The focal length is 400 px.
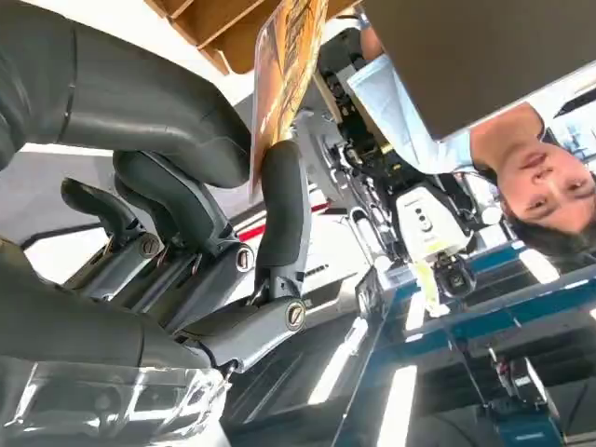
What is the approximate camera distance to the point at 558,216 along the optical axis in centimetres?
80.1

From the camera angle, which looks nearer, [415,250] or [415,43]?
[415,43]

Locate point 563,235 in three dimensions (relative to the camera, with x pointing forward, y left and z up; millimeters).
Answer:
(809, -512, -23)

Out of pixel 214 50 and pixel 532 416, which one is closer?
pixel 214 50

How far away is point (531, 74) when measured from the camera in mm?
276

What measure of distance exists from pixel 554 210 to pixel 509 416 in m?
1.672

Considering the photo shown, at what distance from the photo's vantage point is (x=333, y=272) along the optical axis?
8322 mm

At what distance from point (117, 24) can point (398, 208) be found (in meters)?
1.865

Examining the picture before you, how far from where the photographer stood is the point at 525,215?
831 mm

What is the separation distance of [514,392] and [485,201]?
0.967 metres

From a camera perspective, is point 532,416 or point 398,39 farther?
point 532,416

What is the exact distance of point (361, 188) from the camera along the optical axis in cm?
226.3

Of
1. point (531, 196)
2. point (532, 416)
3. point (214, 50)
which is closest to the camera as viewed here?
point (214, 50)

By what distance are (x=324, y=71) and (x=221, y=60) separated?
220.9cm

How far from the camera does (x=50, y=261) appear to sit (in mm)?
3331

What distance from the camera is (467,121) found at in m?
0.288

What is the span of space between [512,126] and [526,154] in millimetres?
82

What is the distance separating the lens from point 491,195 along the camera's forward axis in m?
2.053

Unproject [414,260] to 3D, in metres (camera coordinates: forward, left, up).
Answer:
(2.122, -0.598, -0.190)

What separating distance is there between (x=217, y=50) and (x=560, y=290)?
485.9cm

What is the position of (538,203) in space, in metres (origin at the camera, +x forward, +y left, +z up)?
(0.814, -0.467, 0.039)

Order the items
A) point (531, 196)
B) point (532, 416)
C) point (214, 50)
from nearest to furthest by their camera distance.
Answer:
point (214, 50), point (531, 196), point (532, 416)

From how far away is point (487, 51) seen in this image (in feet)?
0.949
